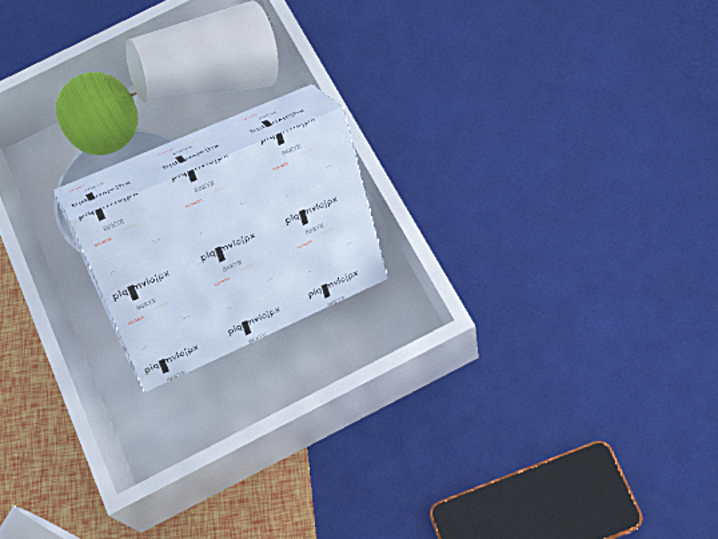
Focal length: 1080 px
Tell me the distance from the viewpoint to the phone at (535,516).
It's 806 mm away.
Give me the depth of the spot at pixel (246,394).
I'd say 879 mm.
Where along the depth axis is the box at (226,234), counting from the camera?
It's about 789 mm away.
What is the depth value of the cup at (204,55)?
I'd estimate 871 mm.
